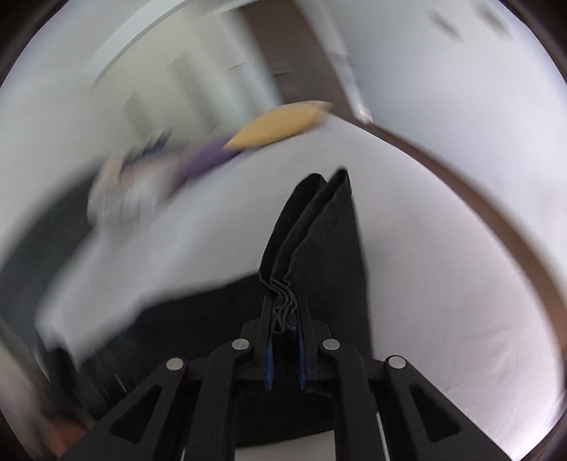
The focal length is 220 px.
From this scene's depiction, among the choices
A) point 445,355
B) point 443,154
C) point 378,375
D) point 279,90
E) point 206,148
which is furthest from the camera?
point 279,90

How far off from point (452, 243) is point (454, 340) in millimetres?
116

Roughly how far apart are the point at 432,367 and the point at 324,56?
3.388 meters

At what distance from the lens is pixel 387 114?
1835mm

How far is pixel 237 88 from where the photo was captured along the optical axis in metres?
2.439

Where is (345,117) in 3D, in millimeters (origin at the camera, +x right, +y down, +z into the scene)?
(916, -1776, 2654)

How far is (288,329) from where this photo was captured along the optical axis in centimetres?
8.9

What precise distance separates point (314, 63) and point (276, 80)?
1.985ft

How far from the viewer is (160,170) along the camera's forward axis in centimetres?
96.0

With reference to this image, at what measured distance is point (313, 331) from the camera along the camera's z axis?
84mm

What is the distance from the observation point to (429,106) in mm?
1110

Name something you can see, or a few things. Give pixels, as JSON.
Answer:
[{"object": "pants", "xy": [319, 241]}]

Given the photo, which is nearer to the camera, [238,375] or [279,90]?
[238,375]

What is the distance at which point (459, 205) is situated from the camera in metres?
0.224

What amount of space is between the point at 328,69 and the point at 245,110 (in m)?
1.330

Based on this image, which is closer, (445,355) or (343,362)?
(343,362)

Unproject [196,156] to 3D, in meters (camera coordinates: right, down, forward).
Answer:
(-0.382, -0.396, 0.900)

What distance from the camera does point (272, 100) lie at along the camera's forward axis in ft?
8.816
